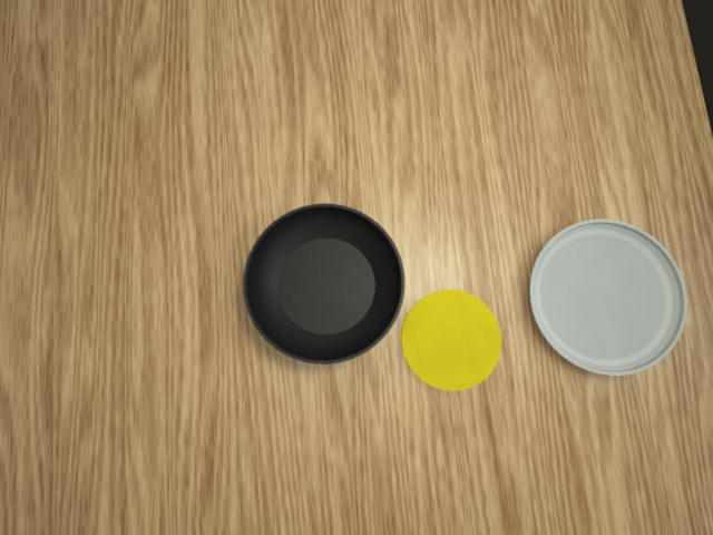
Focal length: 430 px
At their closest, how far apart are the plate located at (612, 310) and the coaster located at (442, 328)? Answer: ~3.2 cm
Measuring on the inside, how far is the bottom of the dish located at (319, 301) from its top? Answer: ~3.1 cm
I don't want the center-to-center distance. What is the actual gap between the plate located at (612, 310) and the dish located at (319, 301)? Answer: ~12.0 cm
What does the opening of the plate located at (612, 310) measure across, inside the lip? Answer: ~13.8 cm
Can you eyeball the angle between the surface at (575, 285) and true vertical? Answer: ~90 deg
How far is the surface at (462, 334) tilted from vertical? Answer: ~90 deg
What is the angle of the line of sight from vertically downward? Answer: ~9 deg
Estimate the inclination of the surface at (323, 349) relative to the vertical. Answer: ~43 deg
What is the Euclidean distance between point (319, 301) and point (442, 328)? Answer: ~11.8 cm
